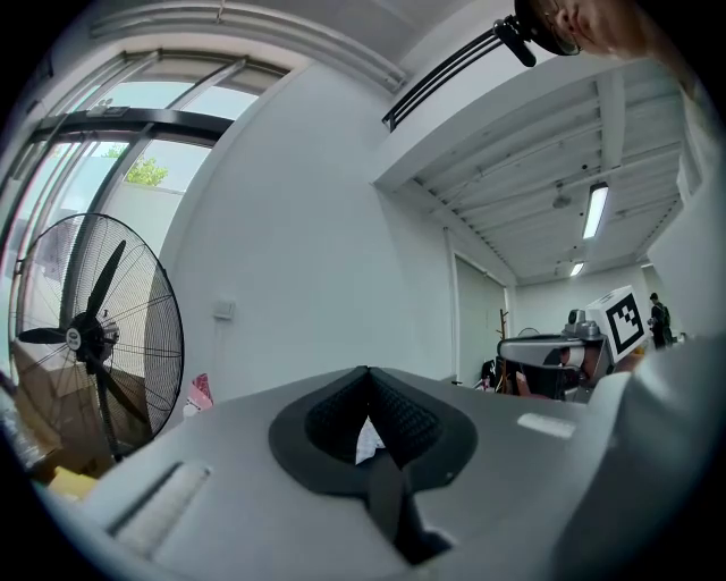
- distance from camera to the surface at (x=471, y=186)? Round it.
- Somewhere near 1.47 meters.
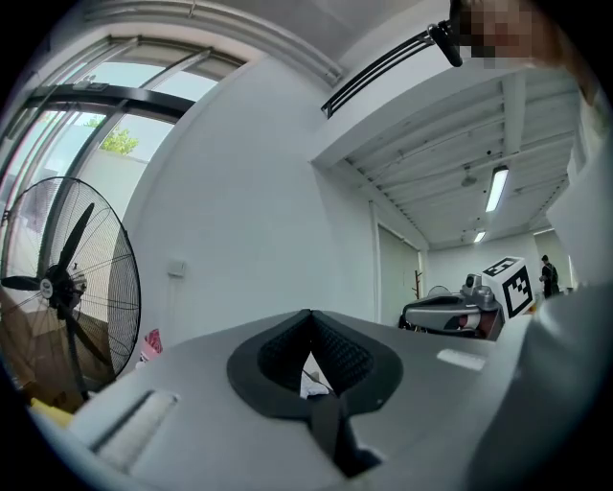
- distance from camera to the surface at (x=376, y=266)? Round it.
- Somewhere near 1.70 meters.
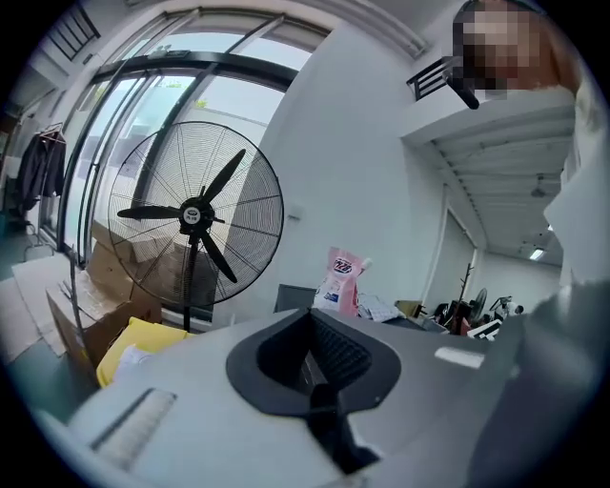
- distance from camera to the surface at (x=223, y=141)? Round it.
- Somewhere near 0.47 meters.
